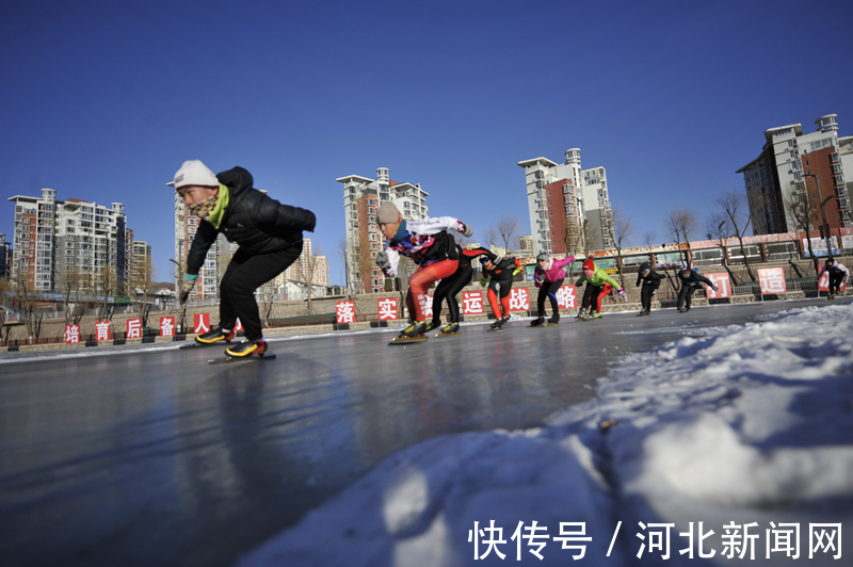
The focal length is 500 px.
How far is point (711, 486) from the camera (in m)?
1.125
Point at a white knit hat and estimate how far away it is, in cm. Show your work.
Location: (194, 176)
Endpoints: (166, 183), (215, 176)
Size in pixels = √((215 − 166)² + (183 − 176)²) = 49 px
Physical size ≈ 30.5 cm
Distance from the camera = focal length × physical size / size in pixels = 500 × 30.5 / 49 = 311.2 cm
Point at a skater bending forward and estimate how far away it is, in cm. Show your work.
Location: (253, 237)
Endpoints: (229, 171), (251, 354)
Size in pixels = √((251 − 229)² + (354 − 171)²) = 184 px
Physical size ≈ 124.6 cm
Distance from the camera = focal length × physical size / size in pixels = 500 × 124.6 / 184 = 338.6 cm
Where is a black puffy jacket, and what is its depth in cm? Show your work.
Location: (251, 222)
Endpoints: (196, 232), (310, 211)
Size in pixels = √((310 − 196)² + (232 − 211)²) = 116 px
Physical size ≈ 77.0 cm
Distance from the camera = focal length × physical size / size in pixels = 500 × 77.0 / 116 = 331.9 cm
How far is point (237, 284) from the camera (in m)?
3.436
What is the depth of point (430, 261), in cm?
463.3
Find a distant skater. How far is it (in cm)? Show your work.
Location: (421, 253)
Endpoints: (417, 220), (421, 334)
Size in pixels = √((421 − 417)² + (334 − 220)²) = 114 px
Physical size ≈ 104.2 cm
Distance from the camera = focal length × physical size / size in pixels = 500 × 104.2 / 114 = 457.0 cm
